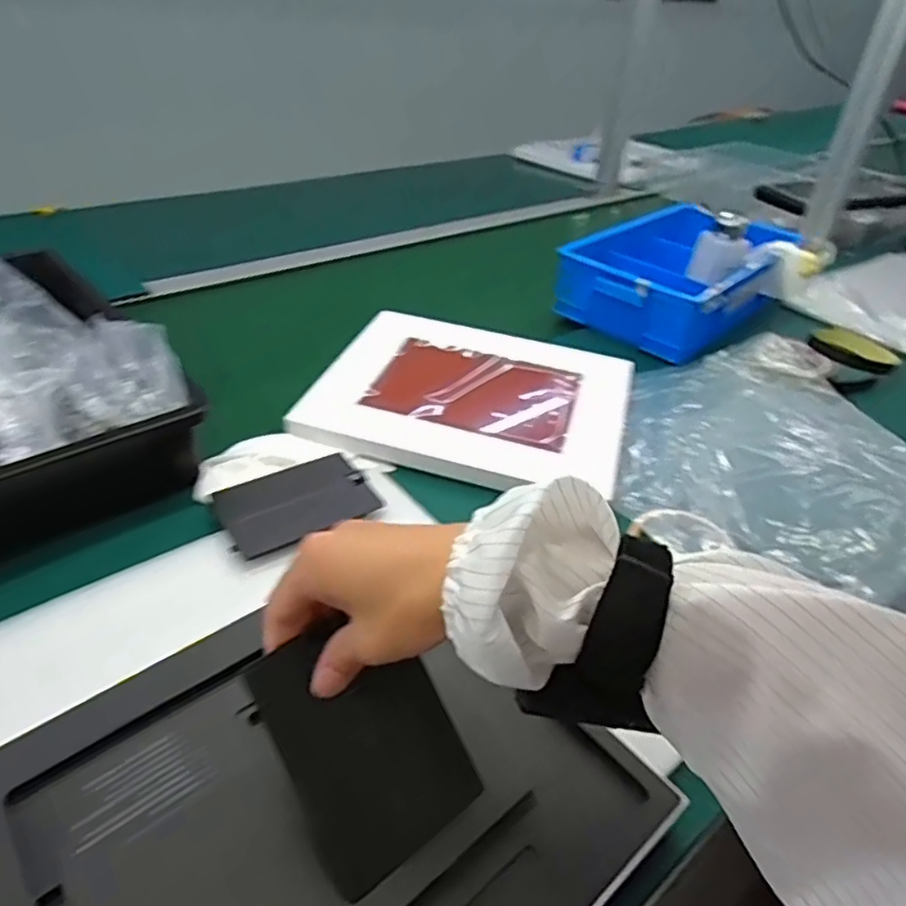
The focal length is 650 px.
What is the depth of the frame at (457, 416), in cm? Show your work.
Endpoints: (288, 411), (617, 481)
Real size ≈ 33.7 cm
Size in pixels = √((617 − 288)² + (481 − 411)²) = 336 px
Distance from the camera = focal length × real size ÷ size in pixels = 650 × 33.7 ÷ 336 = 65.2 cm
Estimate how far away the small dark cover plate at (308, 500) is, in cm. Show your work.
Endpoints: (222, 529), (362, 474)
Real size ≈ 12.0 cm
Size in pixels = √((362 − 222)² + (529 − 474)²) = 150 px
Distance from the camera = focal length × real size ÷ size in pixels = 650 × 12.0 ÷ 150 = 52.0 cm
